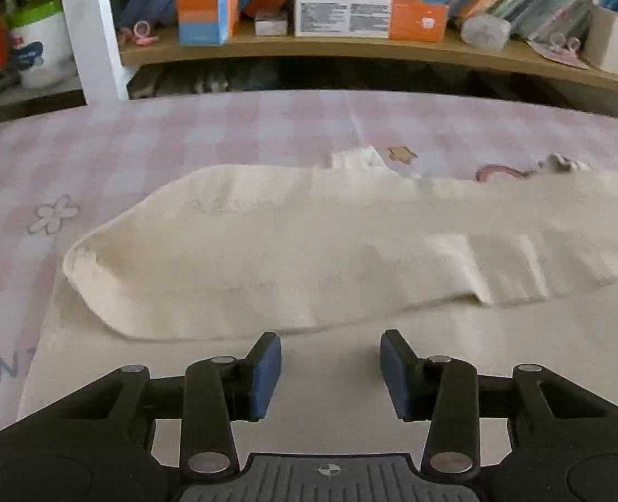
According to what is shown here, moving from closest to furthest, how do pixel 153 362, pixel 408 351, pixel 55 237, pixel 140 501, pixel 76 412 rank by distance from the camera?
1. pixel 140 501
2. pixel 76 412
3. pixel 408 351
4. pixel 153 362
5. pixel 55 237

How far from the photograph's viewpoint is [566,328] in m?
0.172

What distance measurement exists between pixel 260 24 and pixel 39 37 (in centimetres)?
25.1

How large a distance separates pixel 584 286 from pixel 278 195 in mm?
174

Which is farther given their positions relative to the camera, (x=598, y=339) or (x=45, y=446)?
(x=598, y=339)

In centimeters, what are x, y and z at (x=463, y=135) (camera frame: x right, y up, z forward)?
(12.2, 9.2, 30.1)

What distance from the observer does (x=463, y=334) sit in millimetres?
172

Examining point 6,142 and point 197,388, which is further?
point 6,142

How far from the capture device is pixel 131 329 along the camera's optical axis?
169 millimetres

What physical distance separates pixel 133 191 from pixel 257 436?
18.1cm

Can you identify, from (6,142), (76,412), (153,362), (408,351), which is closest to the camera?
(76,412)

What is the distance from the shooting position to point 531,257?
7.80 inches

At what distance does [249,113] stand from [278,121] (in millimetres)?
28

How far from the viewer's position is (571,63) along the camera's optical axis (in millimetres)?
354

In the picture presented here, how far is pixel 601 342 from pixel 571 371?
2.7 cm

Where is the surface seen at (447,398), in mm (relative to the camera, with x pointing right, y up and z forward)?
(29, -32, 80)

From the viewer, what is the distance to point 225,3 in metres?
0.309

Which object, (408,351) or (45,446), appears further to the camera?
(408,351)

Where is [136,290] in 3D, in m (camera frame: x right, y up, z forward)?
(-0.081, -0.019, 0.181)

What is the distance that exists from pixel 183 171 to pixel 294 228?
4.13 inches

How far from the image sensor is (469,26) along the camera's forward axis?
0.348 m

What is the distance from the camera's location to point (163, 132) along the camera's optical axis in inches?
11.86

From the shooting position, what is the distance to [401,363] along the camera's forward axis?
0.353 ft
